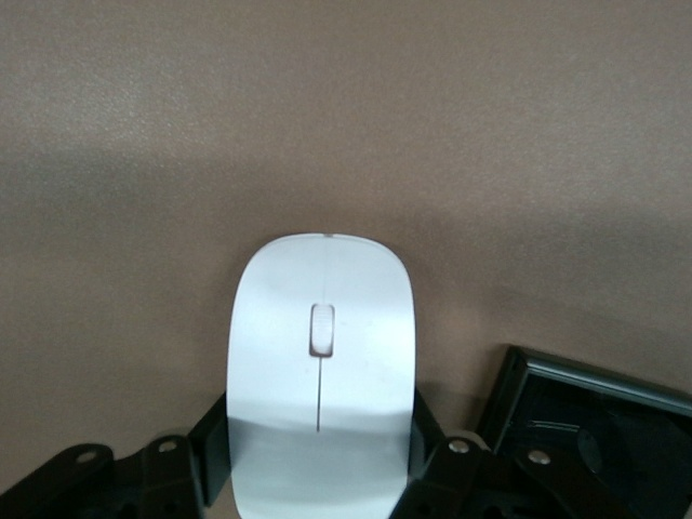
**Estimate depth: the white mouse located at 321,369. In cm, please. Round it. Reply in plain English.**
In camera coordinates, the white mouse located at 321,369 has a depth of 12cm.

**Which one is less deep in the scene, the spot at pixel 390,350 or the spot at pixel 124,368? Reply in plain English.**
Out of the spot at pixel 390,350 and the spot at pixel 124,368, closest to the camera is the spot at pixel 390,350.

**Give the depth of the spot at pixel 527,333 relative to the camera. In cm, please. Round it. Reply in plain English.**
From the viewpoint of this photo, the spot at pixel 527,333 is 14cm away.

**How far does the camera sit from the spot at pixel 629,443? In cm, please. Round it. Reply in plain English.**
The spot at pixel 629,443 has a depth from the camera of 14cm.

